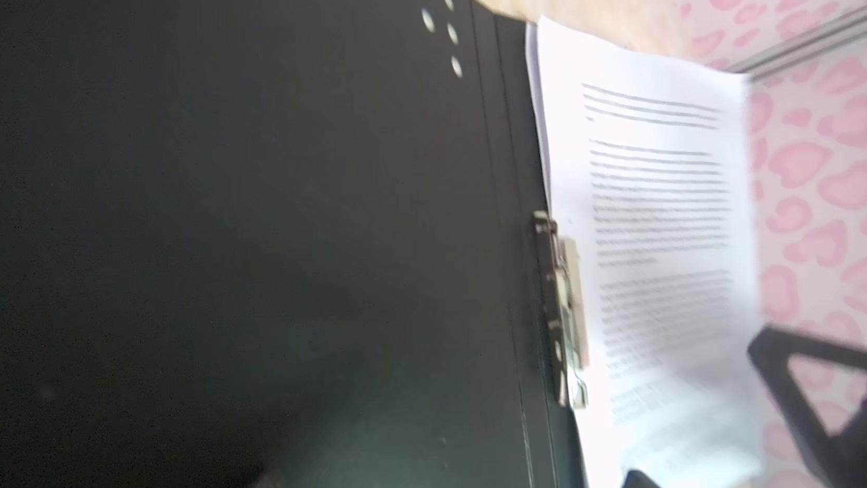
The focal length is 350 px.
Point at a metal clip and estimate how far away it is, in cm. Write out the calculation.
Pixel: (554, 249)
Opposite edges: (552, 219), (576, 408)
Apparent span = sqrt((576 - 552)**2 + (408 - 219)**2) = 191 px
Physical span ~ 10.2 cm
Distance from the camera = focal length * physical span / apparent span = 350 * 10.2 / 191 = 18.7 cm
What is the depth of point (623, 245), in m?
0.25
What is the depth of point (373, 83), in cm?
12.8
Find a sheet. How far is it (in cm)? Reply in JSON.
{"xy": [642, 118], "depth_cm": 26.8}
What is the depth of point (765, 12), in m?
0.54
